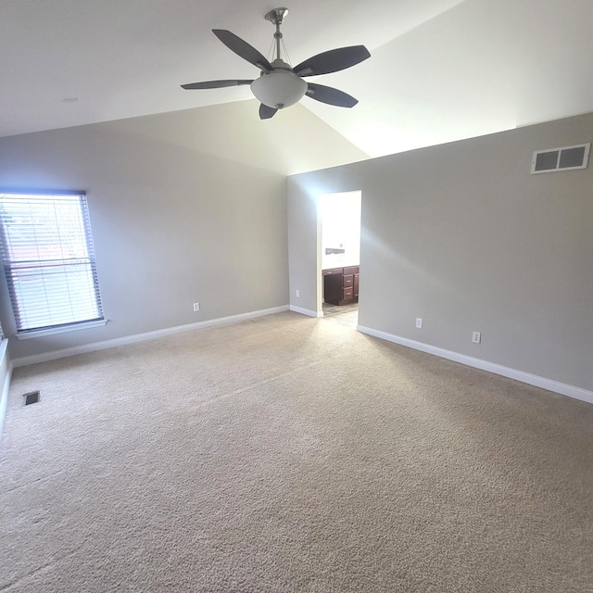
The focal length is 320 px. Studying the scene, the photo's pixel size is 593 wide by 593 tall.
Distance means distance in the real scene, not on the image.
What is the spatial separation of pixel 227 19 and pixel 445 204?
8.39 feet

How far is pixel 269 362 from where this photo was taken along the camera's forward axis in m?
3.56

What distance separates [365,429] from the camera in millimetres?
2365

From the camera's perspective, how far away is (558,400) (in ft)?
8.88

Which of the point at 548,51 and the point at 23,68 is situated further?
the point at 548,51

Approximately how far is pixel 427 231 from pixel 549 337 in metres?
1.54

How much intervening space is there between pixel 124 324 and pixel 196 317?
3.19 feet

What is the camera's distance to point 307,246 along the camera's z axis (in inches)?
204

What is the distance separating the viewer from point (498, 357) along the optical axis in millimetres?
3178

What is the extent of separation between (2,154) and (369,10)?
367 cm

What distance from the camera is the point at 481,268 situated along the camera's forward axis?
10.4 ft

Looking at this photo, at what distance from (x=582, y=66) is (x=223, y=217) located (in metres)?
4.21

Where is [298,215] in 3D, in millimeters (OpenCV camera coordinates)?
(38, -1337, 5227)

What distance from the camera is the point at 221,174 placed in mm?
4648

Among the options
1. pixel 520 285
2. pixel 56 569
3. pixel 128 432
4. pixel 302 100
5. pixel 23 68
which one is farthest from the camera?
pixel 302 100

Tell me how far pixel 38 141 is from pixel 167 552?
399 cm

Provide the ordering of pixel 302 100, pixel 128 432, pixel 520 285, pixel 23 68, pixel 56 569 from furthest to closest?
pixel 302 100, pixel 520 285, pixel 128 432, pixel 23 68, pixel 56 569

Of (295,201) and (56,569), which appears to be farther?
(295,201)

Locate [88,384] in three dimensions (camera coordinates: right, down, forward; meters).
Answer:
(-2.06, 0.88, 3.14)

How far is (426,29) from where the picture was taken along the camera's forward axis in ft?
9.80

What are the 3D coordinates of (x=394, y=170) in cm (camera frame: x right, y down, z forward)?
(116, -150, 376)

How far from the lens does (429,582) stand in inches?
52.8

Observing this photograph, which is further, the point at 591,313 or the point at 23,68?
the point at 591,313
